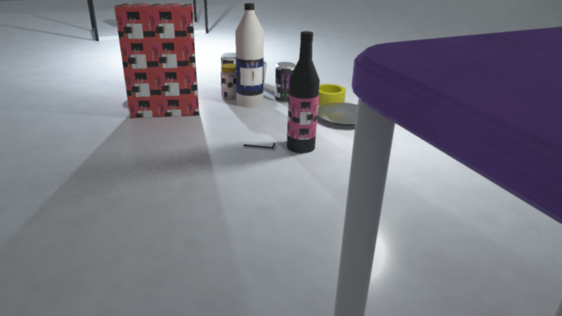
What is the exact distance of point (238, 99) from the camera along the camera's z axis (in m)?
1.44

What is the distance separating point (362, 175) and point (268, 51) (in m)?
1.79

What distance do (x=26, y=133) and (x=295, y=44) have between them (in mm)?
1311

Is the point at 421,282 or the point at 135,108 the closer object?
the point at 421,282

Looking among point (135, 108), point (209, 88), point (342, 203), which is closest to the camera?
point (342, 203)

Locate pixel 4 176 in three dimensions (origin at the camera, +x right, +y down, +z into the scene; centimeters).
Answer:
(-63.1, 4.2, 102.1)

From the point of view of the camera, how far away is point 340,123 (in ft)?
4.31

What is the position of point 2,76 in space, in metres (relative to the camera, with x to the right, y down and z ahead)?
(-1.019, -0.300, 1.641)

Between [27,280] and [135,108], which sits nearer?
[27,280]

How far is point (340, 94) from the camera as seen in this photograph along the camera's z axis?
1.44m

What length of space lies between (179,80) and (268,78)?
0.48m

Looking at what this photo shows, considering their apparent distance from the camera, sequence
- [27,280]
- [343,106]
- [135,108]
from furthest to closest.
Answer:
[343,106] → [135,108] → [27,280]

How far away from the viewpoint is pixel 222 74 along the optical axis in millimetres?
1454

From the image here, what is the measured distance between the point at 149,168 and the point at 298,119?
382 mm

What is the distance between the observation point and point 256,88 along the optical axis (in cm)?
141.0

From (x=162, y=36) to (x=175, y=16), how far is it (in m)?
0.07

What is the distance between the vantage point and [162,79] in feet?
4.25

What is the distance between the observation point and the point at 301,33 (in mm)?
1049

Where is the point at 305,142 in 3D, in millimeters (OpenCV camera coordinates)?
(64, -39, 1149)

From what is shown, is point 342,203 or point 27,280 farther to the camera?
point 342,203

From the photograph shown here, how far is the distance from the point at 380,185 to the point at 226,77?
117.8 centimetres

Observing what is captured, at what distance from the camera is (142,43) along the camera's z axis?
123.9cm

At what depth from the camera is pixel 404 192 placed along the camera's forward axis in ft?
3.31
